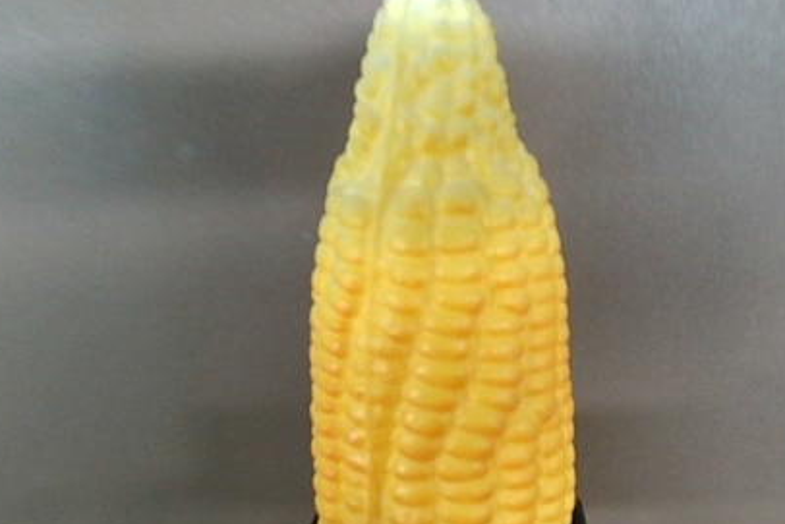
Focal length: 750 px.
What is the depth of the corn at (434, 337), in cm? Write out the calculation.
Real span ≈ 4.1 cm
Edges: (312, 339), (568, 336)
Apparent span = √((568 − 312)² + (339 − 336)²) = 256 px
Depth = focal length × real span ÷ apparent span = 750 × 4.1 ÷ 256 = 12.0 cm
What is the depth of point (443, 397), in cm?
11.4
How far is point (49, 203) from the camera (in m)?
0.18
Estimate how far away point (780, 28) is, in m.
0.16
